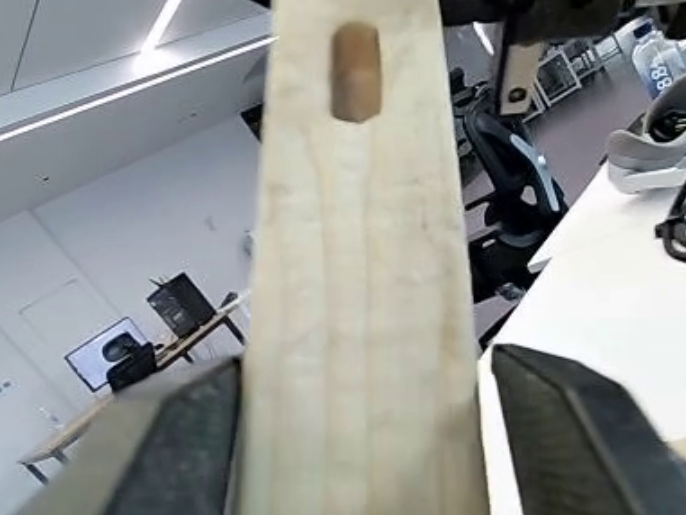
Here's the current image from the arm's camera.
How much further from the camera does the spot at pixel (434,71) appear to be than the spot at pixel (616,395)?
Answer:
0.051 metres
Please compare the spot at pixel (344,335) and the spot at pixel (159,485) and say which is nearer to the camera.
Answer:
the spot at pixel (159,485)
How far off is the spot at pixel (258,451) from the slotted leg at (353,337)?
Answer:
0.025 metres
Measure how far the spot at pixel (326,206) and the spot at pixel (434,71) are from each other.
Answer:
0.038 metres
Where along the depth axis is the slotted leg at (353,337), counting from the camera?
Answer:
0.091 metres
